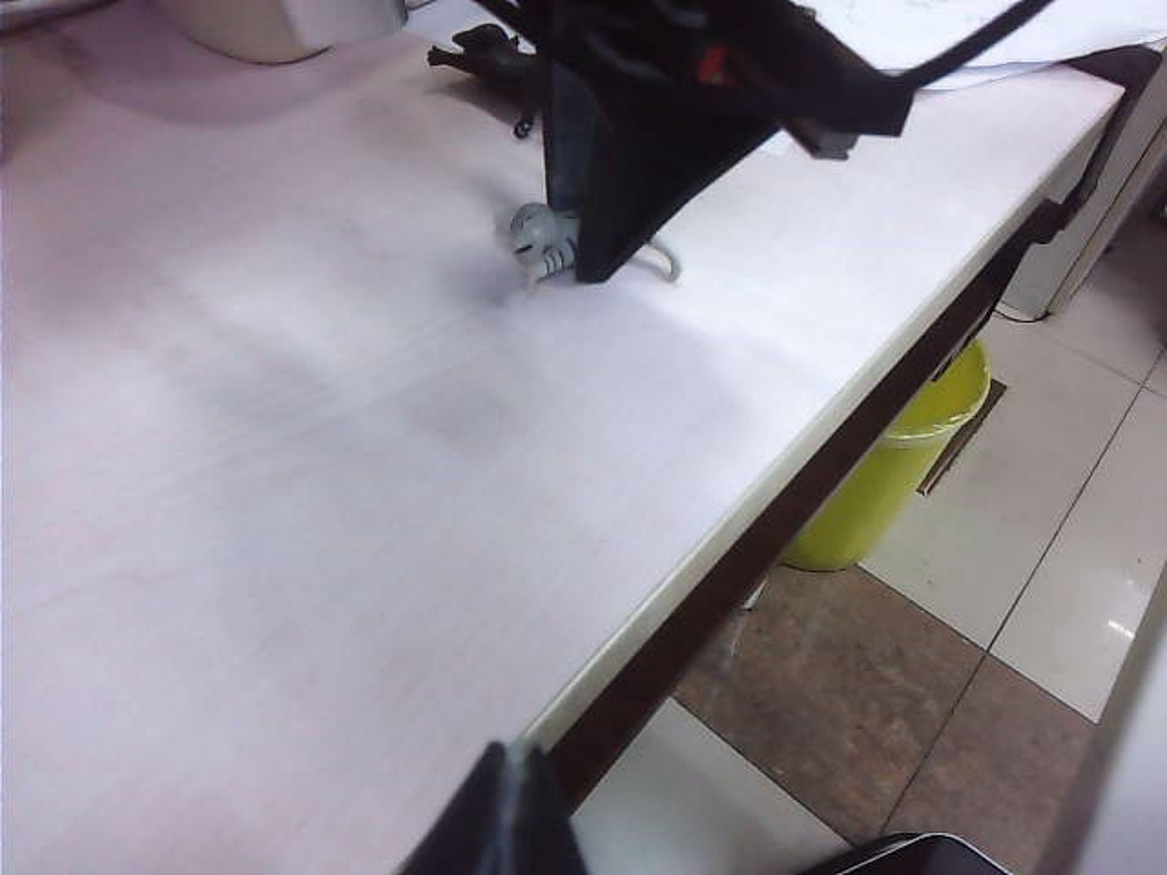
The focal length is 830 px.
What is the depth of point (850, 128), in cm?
15.2
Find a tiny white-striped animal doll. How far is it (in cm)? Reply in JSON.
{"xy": [538, 230], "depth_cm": 24.7}
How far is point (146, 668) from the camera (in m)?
0.17
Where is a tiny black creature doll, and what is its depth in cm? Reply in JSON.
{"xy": [478, 55], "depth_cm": 31.6}
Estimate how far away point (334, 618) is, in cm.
18.2
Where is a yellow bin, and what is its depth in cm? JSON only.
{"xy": [903, 458], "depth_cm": 84.6}
